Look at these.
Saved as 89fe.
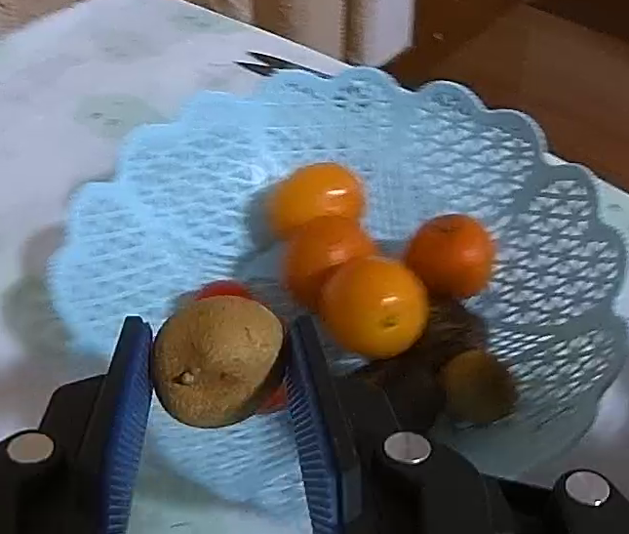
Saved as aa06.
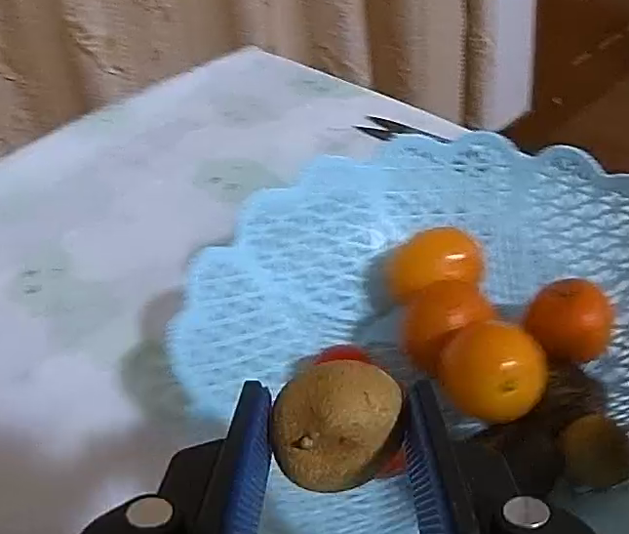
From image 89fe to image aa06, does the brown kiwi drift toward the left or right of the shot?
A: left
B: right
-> B
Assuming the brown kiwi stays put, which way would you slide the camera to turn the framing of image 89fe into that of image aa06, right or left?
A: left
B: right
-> A
